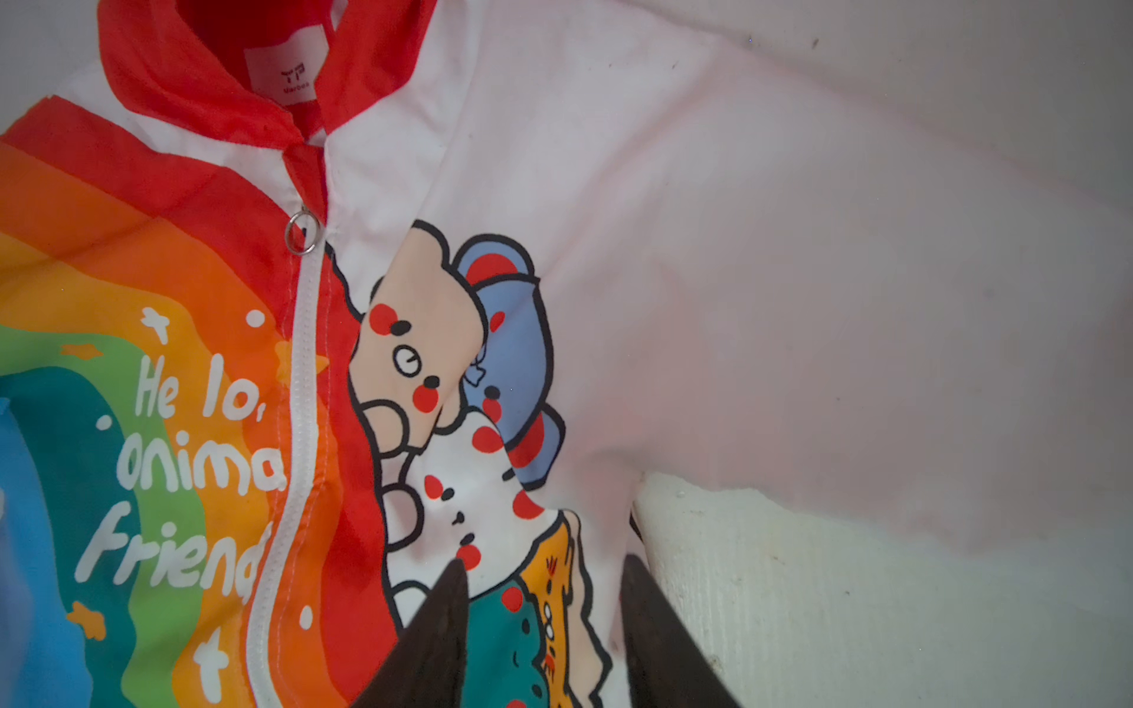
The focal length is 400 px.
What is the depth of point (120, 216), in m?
0.20
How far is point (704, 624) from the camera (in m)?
0.16
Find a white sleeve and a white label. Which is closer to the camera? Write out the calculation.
White sleeve: at (844, 313), depth ≈ 15.9 cm
White label: at (285, 67), depth ≈ 18.7 cm
Comparison: 15.9 < 18.7
Closer: white sleeve
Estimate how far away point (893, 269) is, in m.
0.16
